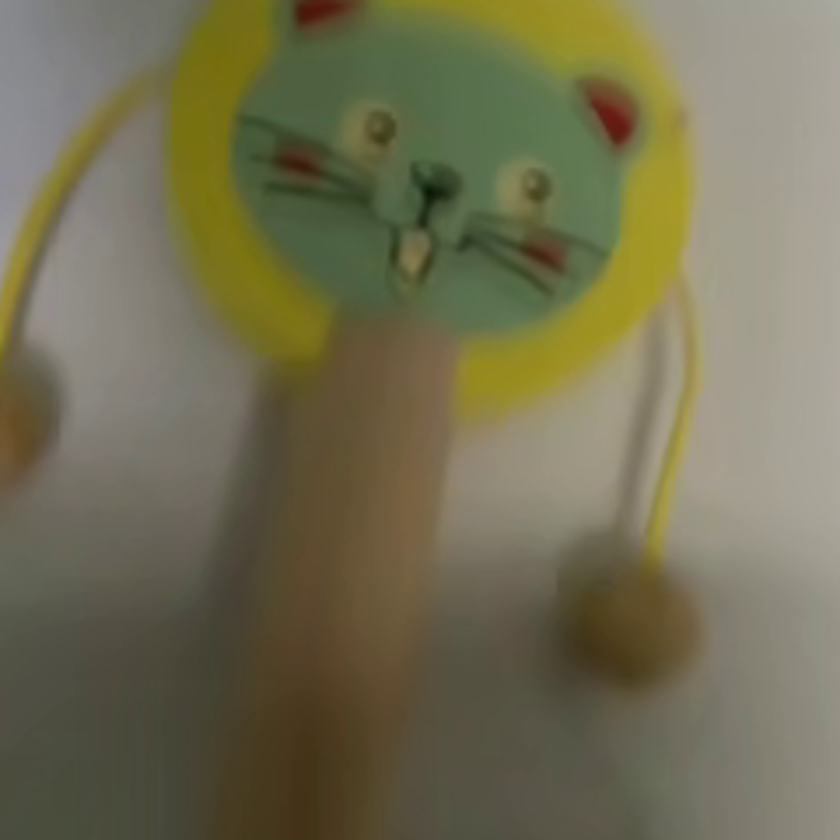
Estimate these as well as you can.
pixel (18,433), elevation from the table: 0.0 cm
